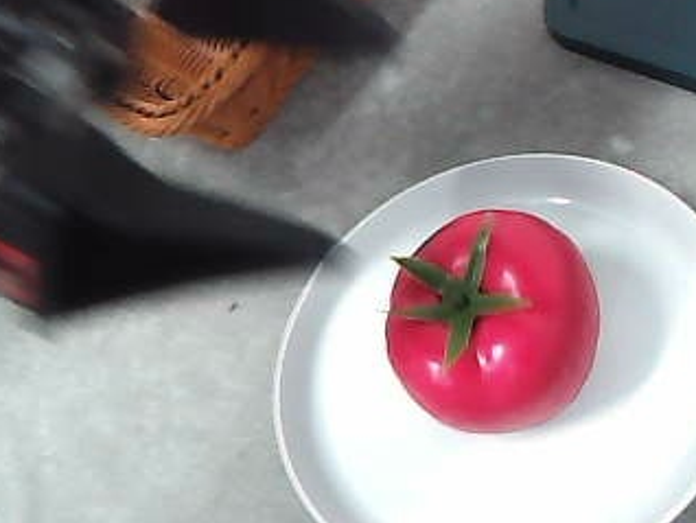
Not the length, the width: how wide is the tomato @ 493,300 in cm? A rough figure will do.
about 8 cm

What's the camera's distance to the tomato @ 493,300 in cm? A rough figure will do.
about 34 cm

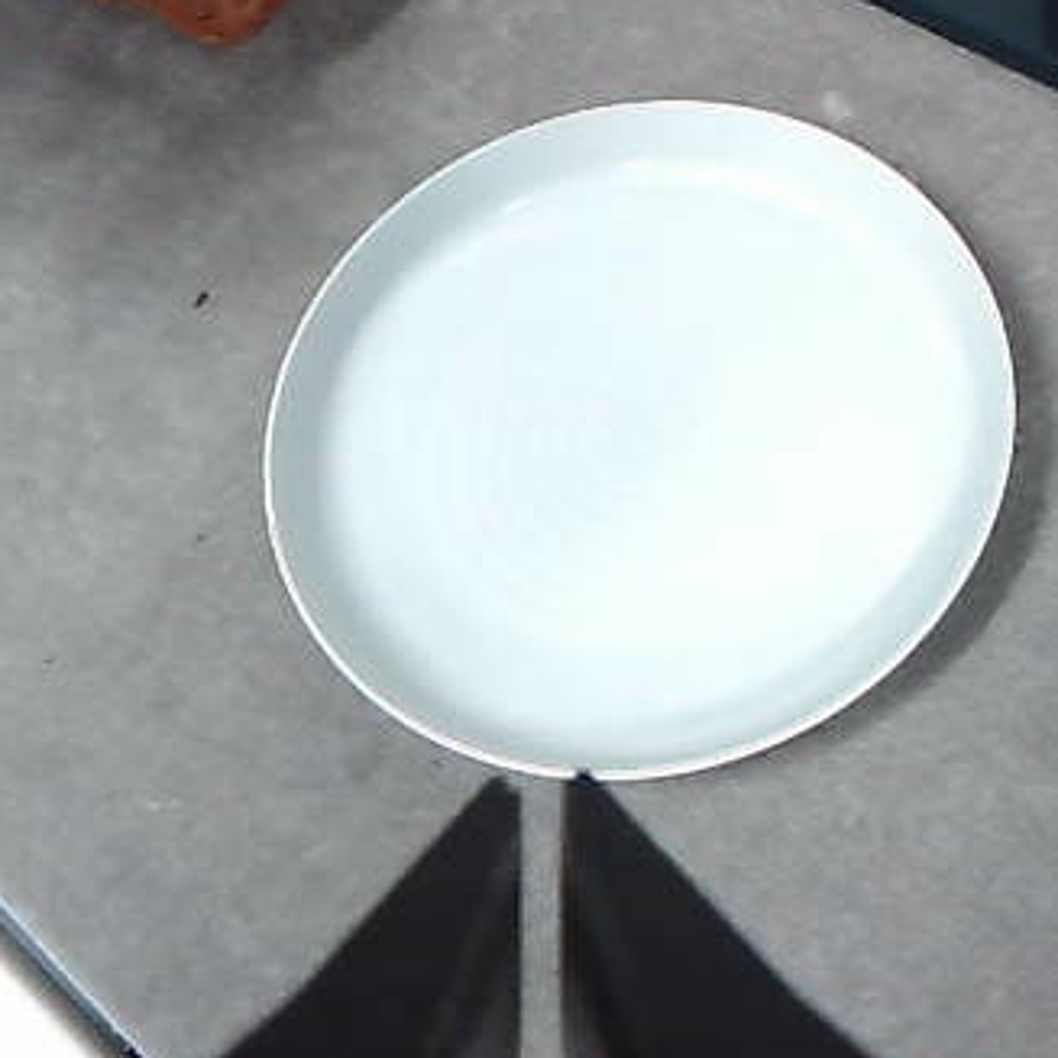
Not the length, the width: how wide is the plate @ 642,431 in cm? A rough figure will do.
about 18 cm

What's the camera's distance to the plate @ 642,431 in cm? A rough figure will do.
about 37 cm

